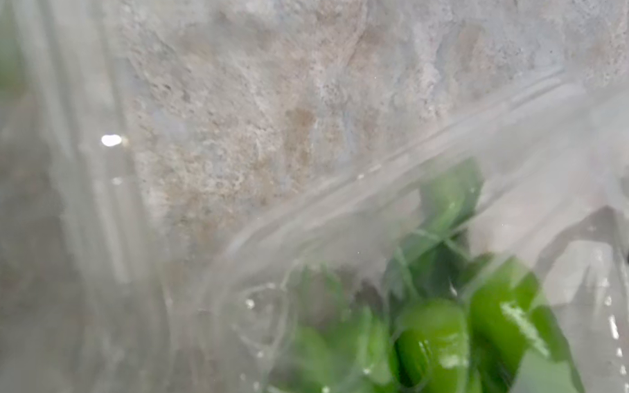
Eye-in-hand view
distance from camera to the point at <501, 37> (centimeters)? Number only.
21.1
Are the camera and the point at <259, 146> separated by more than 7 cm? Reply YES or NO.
YES
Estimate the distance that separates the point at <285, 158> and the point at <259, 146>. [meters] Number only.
0.009
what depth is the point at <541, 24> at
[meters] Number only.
0.234
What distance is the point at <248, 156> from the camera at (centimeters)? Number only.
12.9
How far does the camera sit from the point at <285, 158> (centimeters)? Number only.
13.6
